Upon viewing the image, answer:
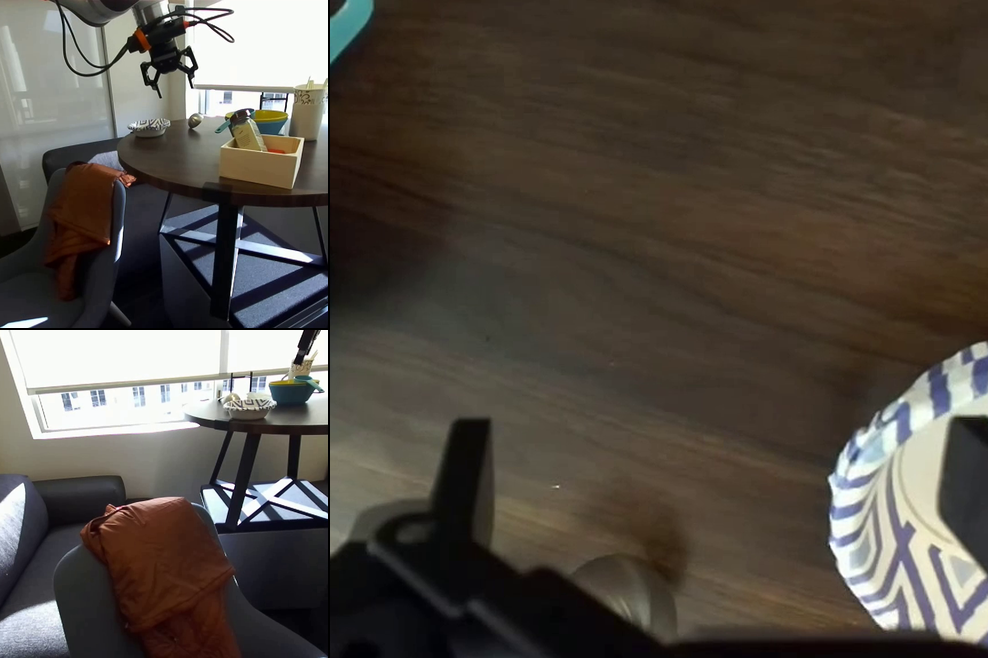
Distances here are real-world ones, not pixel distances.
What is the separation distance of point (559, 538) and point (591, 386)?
92mm

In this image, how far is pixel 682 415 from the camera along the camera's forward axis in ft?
1.111

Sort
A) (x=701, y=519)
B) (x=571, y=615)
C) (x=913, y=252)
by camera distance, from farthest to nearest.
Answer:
1. (x=701, y=519)
2. (x=913, y=252)
3. (x=571, y=615)

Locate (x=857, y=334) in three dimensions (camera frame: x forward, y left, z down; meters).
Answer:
(0.309, -0.070, 0.002)

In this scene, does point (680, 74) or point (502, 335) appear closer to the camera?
point (680, 74)

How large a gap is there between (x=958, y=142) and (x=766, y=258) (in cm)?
6.9

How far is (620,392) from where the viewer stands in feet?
1.107

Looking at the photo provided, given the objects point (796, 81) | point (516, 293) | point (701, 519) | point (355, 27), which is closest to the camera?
point (355, 27)

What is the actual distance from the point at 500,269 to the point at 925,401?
15.5 cm

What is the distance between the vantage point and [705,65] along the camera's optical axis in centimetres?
26.5

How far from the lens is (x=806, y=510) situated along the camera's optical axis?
355 millimetres

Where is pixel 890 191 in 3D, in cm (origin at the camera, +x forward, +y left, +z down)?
(27.9, -7.3, -4.4)

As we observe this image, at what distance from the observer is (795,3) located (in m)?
0.253

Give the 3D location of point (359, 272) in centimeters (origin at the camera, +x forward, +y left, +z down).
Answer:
(32.4, 12.0, -2.3)

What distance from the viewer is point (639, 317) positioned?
0.317 metres

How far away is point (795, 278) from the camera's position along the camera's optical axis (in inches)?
11.81

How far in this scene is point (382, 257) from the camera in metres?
0.319

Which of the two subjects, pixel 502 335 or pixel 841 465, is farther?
pixel 502 335

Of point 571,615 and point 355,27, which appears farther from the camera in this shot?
point 355,27

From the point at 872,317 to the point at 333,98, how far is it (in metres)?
0.205

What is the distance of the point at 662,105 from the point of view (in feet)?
0.899

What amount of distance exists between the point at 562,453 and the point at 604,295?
8.3 centimetres

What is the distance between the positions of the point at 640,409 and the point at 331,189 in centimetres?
14.8
